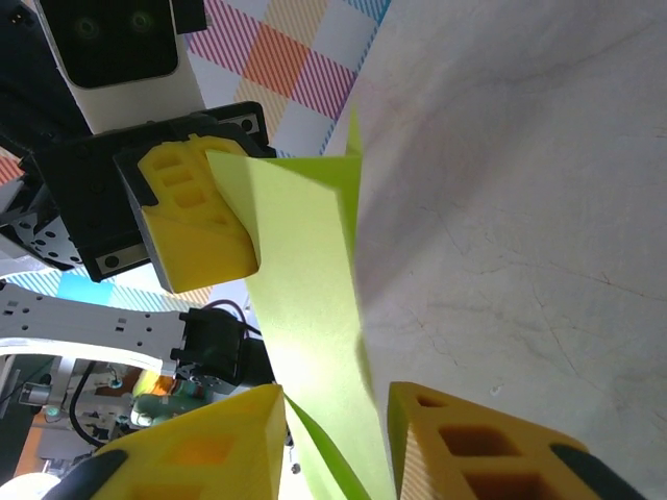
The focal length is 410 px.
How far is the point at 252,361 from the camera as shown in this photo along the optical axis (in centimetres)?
49.9

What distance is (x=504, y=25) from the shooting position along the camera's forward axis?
35.4 centimetres

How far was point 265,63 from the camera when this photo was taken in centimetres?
66.6

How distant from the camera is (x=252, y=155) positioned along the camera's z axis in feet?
0.521

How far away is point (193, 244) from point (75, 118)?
0.144 m

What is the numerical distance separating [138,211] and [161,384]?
32.91 inches

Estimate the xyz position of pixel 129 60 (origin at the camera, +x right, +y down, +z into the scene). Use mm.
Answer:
(-77, -74, 157)

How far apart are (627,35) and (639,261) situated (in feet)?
0.473

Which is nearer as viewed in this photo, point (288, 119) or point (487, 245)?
point (487, 245)

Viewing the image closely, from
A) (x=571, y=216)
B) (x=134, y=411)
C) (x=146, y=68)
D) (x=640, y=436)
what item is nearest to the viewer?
(x=146, y=68)

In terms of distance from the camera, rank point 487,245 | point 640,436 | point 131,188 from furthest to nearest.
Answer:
point 487,245
point 640,436
point 131,188

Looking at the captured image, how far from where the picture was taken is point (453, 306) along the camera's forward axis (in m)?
0.309

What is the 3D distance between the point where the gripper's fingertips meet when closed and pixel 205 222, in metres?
0.070

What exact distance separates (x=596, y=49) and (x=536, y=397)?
0.222 metres

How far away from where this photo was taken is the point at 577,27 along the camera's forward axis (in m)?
0.281

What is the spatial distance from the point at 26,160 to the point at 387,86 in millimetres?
425

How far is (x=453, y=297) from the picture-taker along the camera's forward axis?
1.025 ft

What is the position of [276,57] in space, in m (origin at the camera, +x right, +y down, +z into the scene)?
(-0.086, -0.318, 0.668)

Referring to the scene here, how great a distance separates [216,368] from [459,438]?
1.416 feet

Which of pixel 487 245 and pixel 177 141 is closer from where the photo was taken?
pixel 177 141

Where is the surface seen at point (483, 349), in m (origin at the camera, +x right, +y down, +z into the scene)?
(0.103, 0.066, 0.273)

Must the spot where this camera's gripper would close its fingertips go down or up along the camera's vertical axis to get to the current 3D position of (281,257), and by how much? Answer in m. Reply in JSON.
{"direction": "up", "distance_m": 0.033}

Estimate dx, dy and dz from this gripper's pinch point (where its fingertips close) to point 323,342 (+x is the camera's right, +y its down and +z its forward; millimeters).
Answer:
(-3, -10, 19)

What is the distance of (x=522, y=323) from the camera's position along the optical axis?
0.827ft

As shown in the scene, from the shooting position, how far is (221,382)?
47.0 centimetres

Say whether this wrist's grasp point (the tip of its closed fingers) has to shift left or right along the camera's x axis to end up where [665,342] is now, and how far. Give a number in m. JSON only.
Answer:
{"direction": "right", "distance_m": 0.151}

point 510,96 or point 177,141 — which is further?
point 510,96
